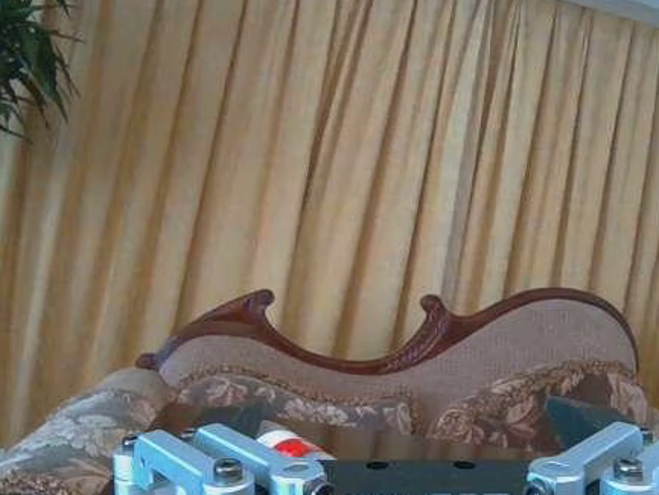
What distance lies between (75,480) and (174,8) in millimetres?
1968

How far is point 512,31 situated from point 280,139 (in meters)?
1.134

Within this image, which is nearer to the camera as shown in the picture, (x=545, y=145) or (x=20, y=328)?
(x=20, y=328)

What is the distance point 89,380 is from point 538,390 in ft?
5.524

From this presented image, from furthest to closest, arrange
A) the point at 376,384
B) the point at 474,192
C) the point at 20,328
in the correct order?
the point at 474,192
the point at 20,328
the point at 376,384

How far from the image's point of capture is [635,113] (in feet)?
8.793

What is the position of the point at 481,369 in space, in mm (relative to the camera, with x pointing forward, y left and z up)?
(1930, -502, -401)

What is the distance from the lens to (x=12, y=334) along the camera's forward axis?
234.3 centimetres

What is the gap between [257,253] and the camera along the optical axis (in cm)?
247.8

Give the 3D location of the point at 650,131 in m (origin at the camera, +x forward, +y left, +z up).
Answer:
(2.687, -1.490, 0.538)

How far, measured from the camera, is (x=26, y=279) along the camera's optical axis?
92.70 inches

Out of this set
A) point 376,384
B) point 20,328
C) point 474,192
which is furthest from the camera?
point 474,192

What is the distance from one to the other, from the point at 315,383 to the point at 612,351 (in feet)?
3.388

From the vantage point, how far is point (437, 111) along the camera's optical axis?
8.373ft

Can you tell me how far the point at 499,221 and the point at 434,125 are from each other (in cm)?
50.5

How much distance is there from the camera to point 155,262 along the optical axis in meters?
2.433

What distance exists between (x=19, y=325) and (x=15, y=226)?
14.78 inches

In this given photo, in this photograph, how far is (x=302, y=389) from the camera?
1.766 metres

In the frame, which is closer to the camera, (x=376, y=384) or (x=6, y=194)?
(x=376, y=384)

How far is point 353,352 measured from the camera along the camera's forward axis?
247.9 cm

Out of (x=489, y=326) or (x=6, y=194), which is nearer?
(x=489, y=326)

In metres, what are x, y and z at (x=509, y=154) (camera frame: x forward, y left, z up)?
(2.598, -0.790, 0.407)

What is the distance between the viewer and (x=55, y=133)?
7.826ft
